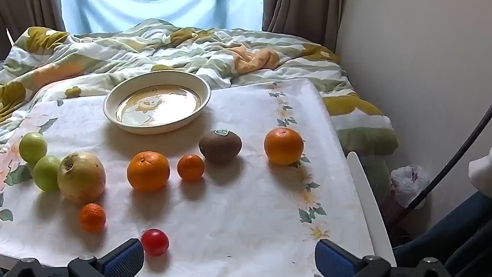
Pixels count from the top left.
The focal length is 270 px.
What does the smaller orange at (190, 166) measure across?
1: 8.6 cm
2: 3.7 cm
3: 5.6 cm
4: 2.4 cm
2
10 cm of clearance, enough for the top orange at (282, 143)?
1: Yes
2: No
1
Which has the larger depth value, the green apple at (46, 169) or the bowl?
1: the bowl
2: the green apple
1
